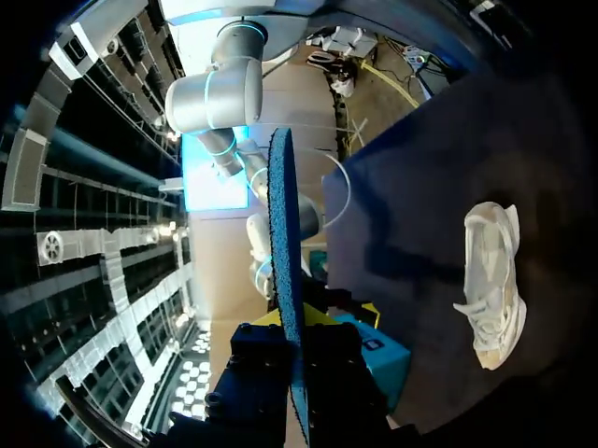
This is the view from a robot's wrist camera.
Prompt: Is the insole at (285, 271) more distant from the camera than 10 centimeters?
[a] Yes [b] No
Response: [b] No

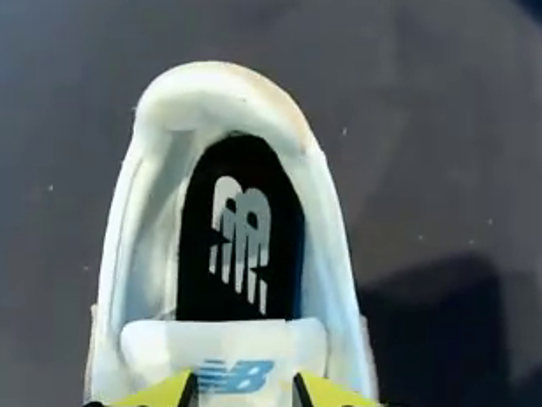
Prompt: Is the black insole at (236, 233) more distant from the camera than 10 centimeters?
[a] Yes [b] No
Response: [a] Yes

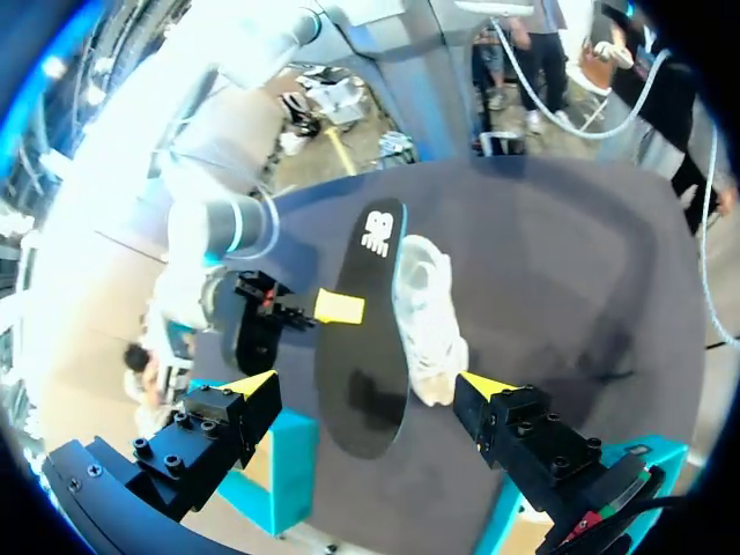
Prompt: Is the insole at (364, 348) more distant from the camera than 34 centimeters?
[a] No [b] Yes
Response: [a] No

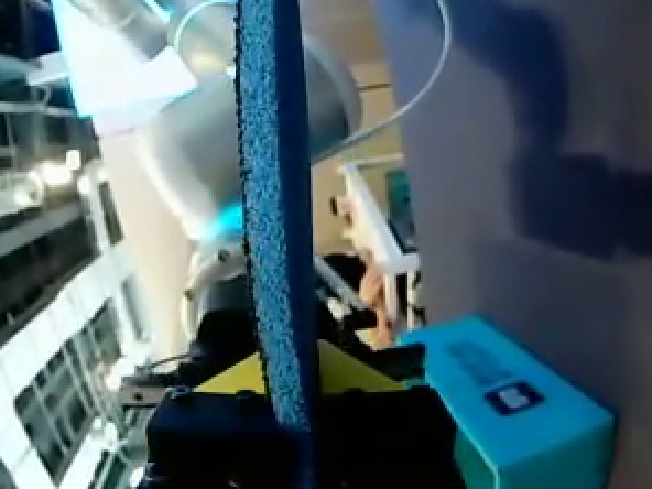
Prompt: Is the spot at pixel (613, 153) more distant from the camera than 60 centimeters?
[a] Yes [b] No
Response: [b] No

